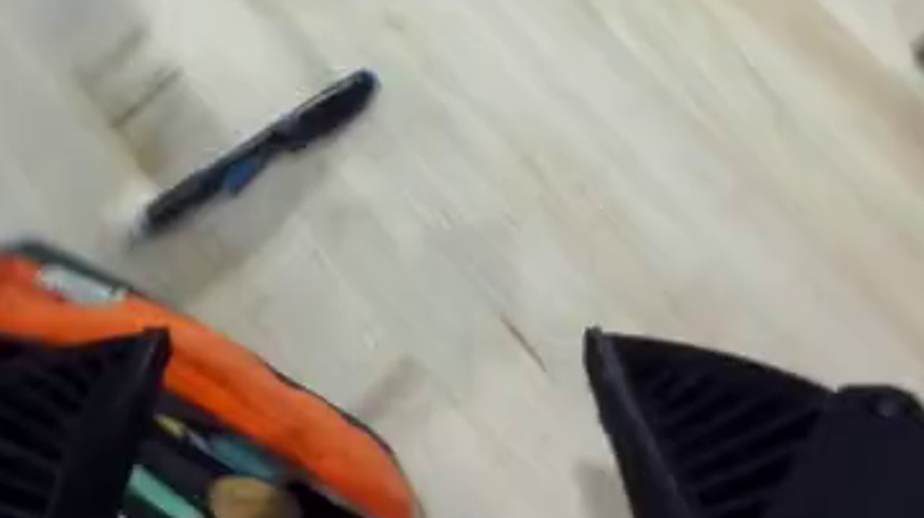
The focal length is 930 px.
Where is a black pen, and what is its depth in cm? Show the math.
Pixel: (333, 111)
Opposite edges: (133, 235), (377, 81)
Apparent span = √((377 − 133)² + (235 − 81)²) = 289 px
Physical span ≈ 14.0 cm
Distance = focal length × physical span ÷ apparent span = 930 × 14.0 ÷ 289 = 45.1 cm
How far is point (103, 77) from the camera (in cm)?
47.4
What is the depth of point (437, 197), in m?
0.447
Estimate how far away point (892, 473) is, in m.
0.129
